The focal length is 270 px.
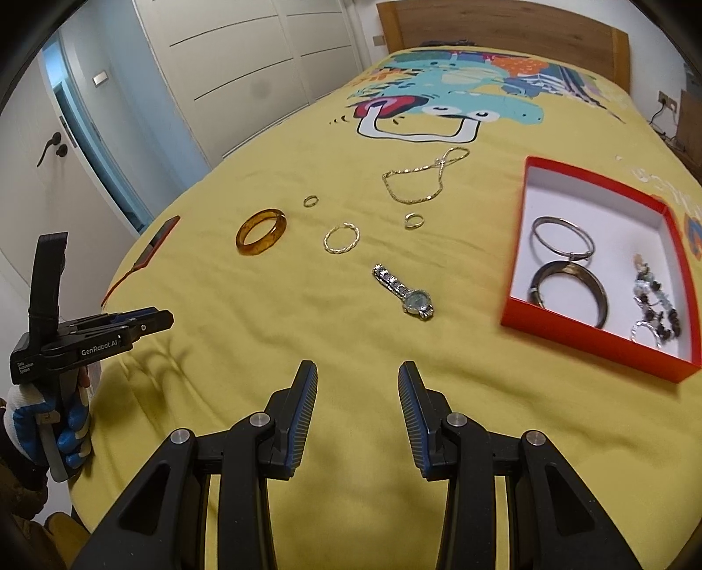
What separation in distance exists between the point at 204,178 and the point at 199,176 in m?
0.47

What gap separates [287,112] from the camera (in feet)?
3.65

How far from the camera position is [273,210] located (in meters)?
0.34

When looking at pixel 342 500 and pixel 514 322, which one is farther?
pixel 514 322

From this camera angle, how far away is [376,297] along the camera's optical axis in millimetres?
231

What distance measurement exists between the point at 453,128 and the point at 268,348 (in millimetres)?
438

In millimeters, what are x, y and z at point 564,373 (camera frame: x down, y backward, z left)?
(51, -142, -144)

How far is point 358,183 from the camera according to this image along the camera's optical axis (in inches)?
13.12

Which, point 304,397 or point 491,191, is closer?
point 304,397

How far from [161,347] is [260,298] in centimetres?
15.6

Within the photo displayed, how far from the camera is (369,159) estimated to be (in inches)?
14.41

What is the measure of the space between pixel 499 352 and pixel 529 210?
6.65 inches

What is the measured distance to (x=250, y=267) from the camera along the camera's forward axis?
0.988 feet

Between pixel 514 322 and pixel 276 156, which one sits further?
pixel 276 156

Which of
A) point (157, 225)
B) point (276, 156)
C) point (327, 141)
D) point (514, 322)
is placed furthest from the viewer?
point (157, 225)

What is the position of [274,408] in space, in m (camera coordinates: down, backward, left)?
(0.038, -0.085, 0.028)

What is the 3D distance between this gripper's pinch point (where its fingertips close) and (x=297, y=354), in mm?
104

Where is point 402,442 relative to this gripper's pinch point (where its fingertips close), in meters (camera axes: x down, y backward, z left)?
(0.056, -0.027, -0.028)

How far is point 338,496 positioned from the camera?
0.466ft

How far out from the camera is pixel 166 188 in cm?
116.3

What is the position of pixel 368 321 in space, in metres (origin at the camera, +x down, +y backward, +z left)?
(0.018, -0.219, -0.009)

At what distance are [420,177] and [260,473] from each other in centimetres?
33.5

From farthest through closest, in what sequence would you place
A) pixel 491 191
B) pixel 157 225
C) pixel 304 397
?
pixel 157 225 → pixel 491 191 → pixel 304 397

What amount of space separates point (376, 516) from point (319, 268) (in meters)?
0.22

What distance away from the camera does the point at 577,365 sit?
5.53 inches

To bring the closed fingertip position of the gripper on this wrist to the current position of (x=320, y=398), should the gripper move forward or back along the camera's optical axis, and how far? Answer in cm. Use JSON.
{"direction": "forward", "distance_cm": 6.2}

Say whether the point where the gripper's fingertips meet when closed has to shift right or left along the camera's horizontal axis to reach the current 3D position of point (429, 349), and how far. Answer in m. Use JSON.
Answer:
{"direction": "right", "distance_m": 0.051}
